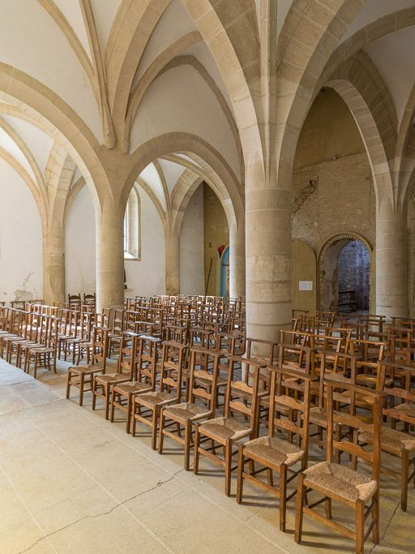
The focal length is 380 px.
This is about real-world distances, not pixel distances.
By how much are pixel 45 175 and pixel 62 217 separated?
147 centimetres

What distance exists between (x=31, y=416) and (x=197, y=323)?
163 inches

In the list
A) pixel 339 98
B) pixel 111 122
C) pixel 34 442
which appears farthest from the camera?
pixel 339 98

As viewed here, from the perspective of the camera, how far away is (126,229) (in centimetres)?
1672

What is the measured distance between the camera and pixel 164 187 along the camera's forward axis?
1590cm

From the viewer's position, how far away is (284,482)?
2.26 meters

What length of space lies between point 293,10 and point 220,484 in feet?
18.8

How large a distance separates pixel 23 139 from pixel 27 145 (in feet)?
0.76

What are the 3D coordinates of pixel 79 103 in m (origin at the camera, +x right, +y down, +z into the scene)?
(-2.74, -3.72, 8.12)

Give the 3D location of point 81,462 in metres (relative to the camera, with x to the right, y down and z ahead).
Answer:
(-1.04, 1.53, 3.12)

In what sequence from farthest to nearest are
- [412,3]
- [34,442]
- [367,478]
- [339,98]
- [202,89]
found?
[339,98] → [202,89] → [412,3] → [34,442] → [367,478]

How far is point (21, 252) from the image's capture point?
12.8m

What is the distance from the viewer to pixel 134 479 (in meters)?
2.87

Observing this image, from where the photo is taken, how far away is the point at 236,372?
626 centimetres

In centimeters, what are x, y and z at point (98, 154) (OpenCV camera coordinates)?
(-242, -272, 841)

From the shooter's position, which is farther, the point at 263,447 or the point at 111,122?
the point at 111,122

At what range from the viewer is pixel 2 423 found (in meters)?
3.94

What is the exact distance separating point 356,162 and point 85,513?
41.9 ft

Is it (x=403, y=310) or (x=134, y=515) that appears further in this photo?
(x=403, y=310)

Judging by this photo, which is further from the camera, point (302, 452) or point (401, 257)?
point (401, 257)

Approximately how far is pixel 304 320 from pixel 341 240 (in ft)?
24.9

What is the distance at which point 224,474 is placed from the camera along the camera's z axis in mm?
2867

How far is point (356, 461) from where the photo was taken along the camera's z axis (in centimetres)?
289
